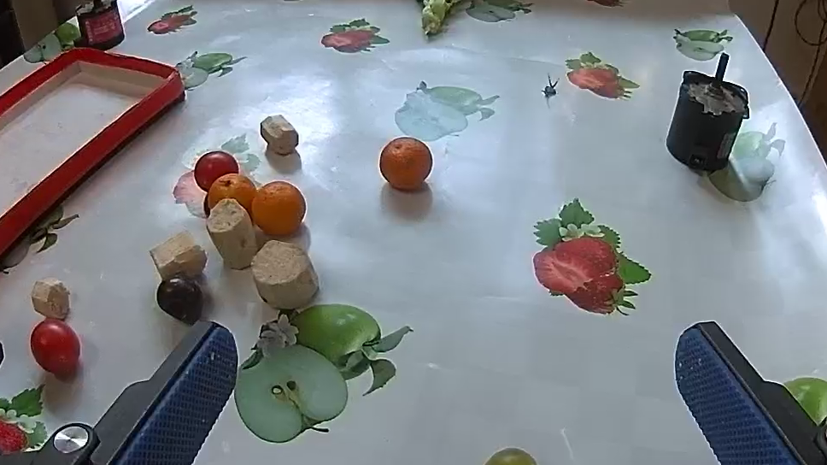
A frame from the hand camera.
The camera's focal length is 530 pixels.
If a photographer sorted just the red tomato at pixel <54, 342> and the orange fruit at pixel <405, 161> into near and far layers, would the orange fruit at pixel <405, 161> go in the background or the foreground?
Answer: the background
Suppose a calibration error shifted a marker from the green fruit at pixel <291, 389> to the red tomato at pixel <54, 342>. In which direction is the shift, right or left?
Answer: left
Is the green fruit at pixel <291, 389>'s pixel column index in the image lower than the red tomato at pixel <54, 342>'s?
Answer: no
